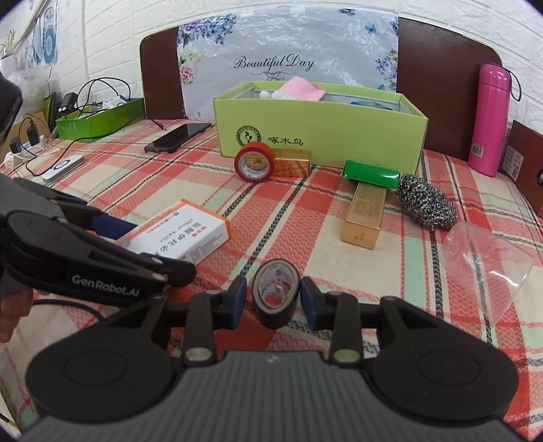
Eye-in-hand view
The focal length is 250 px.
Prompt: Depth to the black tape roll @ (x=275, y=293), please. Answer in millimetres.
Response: Roughly 141 mm

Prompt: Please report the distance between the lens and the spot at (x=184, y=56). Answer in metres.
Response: Roughly 0.479 m

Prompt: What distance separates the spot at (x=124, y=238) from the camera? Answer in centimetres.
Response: Roughly 19.1 cm

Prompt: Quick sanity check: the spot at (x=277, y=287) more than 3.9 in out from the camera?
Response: Yep

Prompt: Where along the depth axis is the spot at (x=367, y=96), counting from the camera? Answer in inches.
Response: Roughly 14.9 in

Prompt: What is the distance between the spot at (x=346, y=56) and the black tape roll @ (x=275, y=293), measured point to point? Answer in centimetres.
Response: Roughly 42.7 cm

